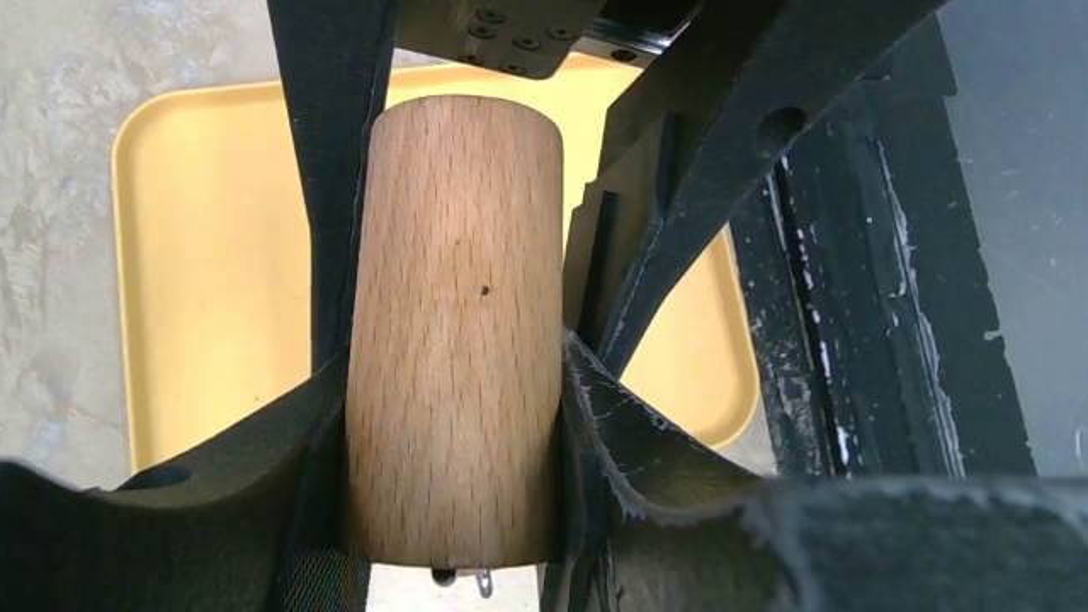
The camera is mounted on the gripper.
I'd like to know the width of the wooden roller. Answer in cm. Return JSON. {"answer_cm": 2.8}
At what distance from the camera does the wooden roller appear, in cm? Return JSON. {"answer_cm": 8.9}
If I drew a straight line from the yellow tray at pixel (x=209, y=216) to the wooden roller at pixel (x=454, y=369), how long would it be, in cm? Return JSON. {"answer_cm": 31.5}
